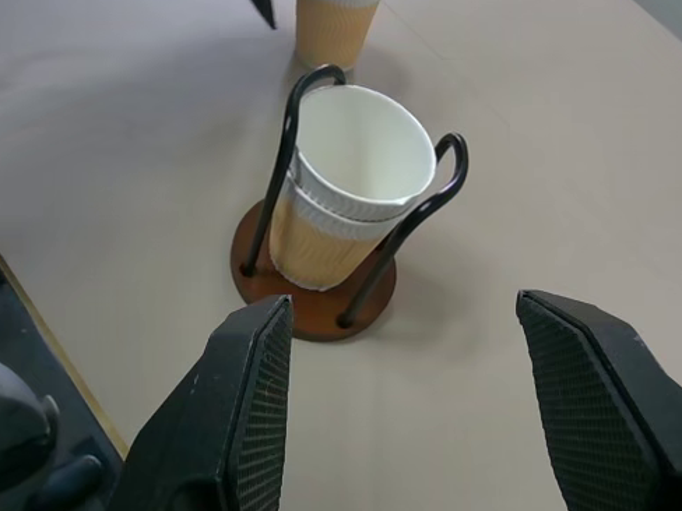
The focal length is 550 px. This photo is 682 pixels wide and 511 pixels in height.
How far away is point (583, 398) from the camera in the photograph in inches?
3.04

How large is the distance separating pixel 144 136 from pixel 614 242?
1.252ft

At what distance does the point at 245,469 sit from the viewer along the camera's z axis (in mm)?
65

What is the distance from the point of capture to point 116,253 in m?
0.318

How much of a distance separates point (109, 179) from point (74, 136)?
0.130ft

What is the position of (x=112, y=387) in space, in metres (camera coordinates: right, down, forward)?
(-0.117, 0.068, 0.285)

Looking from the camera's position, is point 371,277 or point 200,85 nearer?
point 371,277

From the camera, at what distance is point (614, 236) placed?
1.535ft

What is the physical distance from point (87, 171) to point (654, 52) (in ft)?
2.227

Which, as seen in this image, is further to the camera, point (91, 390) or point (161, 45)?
point (161, 45)

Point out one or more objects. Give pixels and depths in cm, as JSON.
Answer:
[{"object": "loose tan-yellow tapered paper cup", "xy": [343, 0], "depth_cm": 39.6}]

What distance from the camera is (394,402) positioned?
1.074 feet

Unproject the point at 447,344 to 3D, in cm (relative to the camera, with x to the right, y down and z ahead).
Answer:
(6.9, 5.7, 35.7)

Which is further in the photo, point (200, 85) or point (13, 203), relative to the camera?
point (200, 85)

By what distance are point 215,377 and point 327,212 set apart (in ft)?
0.643

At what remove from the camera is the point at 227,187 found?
14.22 inches

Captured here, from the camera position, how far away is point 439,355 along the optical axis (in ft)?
1.154

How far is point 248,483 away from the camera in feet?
0.217
